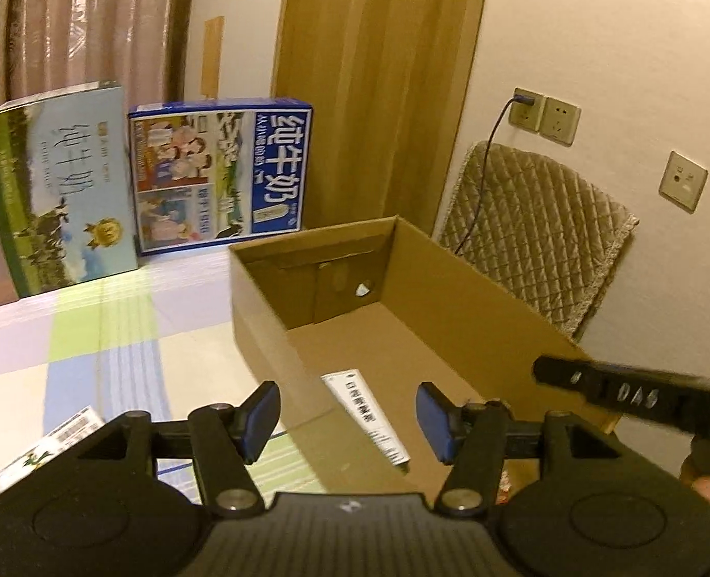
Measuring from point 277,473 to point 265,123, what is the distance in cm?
46.7

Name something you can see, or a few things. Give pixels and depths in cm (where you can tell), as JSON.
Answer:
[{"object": "open cardboard box", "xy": [463, 289], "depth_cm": 40.2}, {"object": "charger cable", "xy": [489, 139]}, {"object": "wooden door", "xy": [375, 88], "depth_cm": 70.6}]

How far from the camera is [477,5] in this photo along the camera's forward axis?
0.71 m

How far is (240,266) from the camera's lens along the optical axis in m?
0.33

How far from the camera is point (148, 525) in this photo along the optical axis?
0.05m

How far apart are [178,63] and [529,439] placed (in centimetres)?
146.1

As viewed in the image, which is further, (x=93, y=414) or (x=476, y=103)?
(x=476, y=103)

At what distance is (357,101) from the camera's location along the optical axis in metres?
0.70

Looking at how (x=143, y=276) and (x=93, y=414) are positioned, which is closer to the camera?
(x=93, y=414)

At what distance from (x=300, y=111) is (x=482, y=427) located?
558 mm

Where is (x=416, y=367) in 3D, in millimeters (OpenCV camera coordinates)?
(72, 92, 442)

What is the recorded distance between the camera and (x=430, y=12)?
66.1cm

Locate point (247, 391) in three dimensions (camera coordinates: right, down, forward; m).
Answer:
(-0.111, 0.105, 0.376)

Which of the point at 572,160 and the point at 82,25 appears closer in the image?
the point at 572,160

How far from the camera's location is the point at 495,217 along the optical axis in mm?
807

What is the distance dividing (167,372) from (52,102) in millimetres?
354

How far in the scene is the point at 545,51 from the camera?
0.65 m

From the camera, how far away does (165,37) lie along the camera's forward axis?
0.99m
